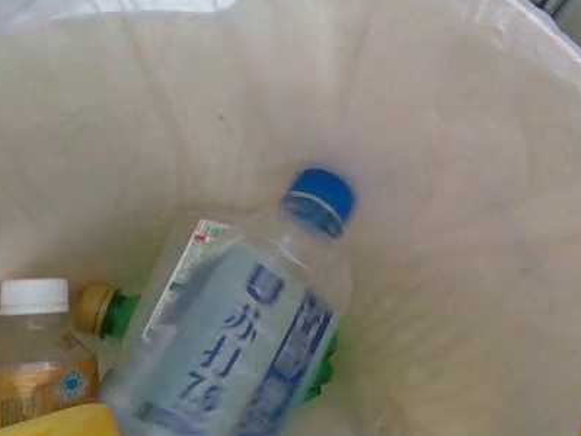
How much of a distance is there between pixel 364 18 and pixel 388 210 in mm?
92

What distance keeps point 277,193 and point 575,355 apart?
160 mm

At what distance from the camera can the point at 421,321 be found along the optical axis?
0.273m

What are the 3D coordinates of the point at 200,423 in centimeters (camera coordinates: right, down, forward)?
(-2.9, 6.7, 19.0)

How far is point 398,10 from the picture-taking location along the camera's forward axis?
7.61 inches

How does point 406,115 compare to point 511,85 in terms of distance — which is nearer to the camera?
point 511,85

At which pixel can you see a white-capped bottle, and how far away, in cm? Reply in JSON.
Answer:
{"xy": [26, 369], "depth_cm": 27.1}

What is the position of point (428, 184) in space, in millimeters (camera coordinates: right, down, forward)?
(58, -14, 236)

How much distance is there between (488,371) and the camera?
23.3cm

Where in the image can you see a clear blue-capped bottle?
[238, 369]

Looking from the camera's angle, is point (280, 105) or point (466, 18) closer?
point (466, 18)

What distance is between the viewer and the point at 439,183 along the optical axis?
9.10 inches

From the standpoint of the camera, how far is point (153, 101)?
24.4 centimetres

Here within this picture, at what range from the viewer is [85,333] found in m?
0.352

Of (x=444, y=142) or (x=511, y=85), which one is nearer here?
(x=511, y=85)

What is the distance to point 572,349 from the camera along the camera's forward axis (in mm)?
188

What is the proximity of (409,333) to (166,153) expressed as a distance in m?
0.147

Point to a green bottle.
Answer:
(121,311)

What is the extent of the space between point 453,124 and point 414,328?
11.3 centimetres

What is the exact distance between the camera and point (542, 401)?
0.201m
